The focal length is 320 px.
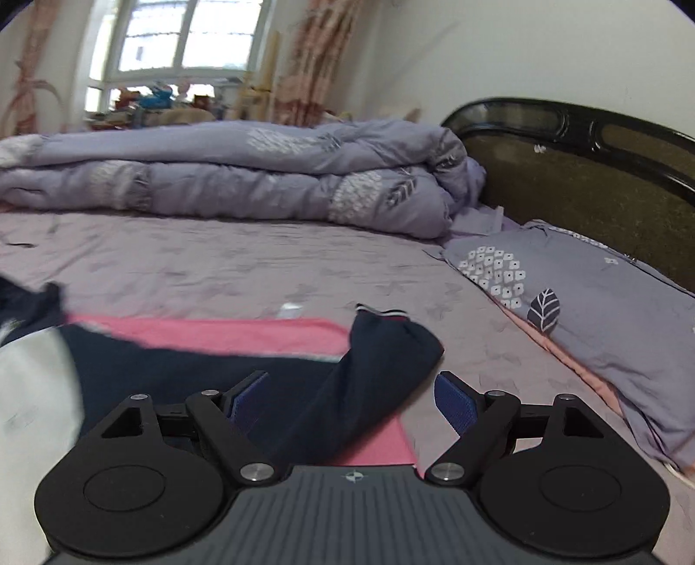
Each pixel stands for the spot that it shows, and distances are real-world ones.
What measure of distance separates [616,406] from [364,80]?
242.4 centimetres

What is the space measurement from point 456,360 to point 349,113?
2.029 meters

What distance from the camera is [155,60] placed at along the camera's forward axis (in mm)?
1885

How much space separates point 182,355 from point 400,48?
2.127 m

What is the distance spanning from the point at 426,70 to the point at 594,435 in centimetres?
182.8

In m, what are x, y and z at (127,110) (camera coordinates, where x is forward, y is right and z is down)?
(1.896, -1.927, -1.598)

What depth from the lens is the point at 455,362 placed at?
395 mm

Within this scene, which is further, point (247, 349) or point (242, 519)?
point (247, 349)

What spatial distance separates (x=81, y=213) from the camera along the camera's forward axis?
60.2cm

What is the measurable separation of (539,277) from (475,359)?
236 millimetres

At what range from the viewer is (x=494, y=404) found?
84 millimetres

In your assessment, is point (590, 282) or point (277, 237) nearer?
point (590, 282)

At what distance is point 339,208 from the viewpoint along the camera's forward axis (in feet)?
2.592

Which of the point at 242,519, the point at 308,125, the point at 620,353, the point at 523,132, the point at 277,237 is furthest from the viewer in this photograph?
the point at 308,125

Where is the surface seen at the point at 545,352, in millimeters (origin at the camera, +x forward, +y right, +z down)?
(440, 298, 83)

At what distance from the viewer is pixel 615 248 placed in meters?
0.617

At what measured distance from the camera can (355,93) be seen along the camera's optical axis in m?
2.010

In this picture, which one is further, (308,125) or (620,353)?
(308,125)

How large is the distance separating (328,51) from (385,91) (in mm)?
470

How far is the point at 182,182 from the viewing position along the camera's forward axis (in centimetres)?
65.3

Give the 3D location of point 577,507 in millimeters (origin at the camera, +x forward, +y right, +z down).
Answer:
(38, 39, 36)

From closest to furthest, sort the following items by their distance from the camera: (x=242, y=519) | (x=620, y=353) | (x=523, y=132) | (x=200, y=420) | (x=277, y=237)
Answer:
(x=242, y=519) → (x=200, y=420) → (x=620, y=353) → (x=277, y=237) → (x=523, y=132)

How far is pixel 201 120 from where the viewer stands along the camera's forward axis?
129.6 cm
